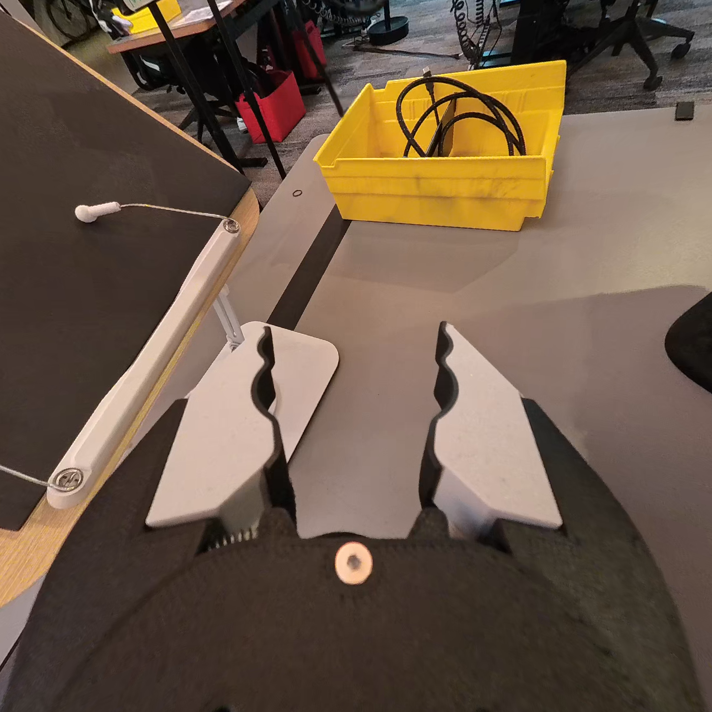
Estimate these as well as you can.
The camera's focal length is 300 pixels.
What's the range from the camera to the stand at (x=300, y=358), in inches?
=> 15
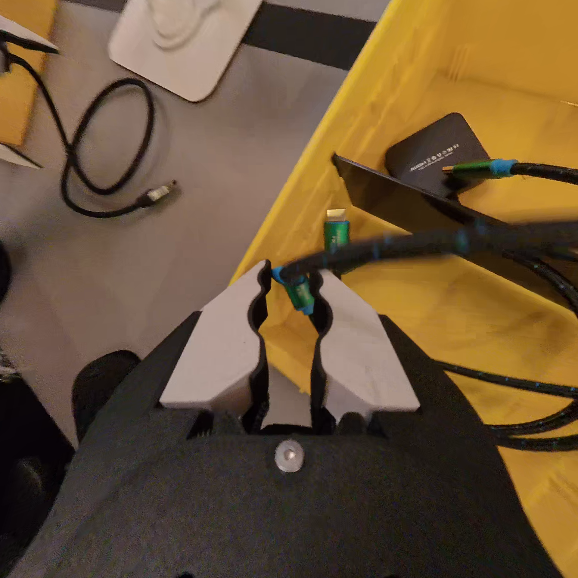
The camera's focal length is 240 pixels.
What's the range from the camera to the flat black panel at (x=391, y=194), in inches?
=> 6
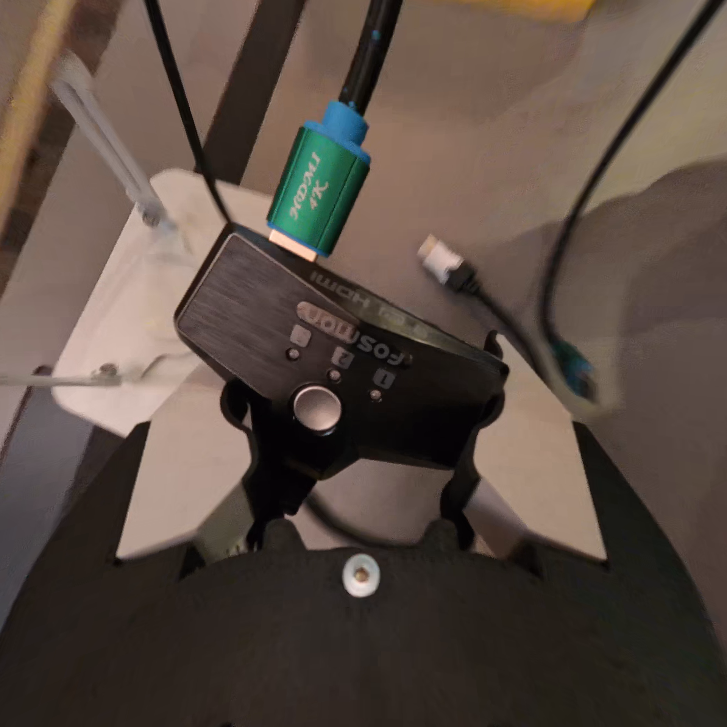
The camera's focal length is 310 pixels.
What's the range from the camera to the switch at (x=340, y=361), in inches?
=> 3
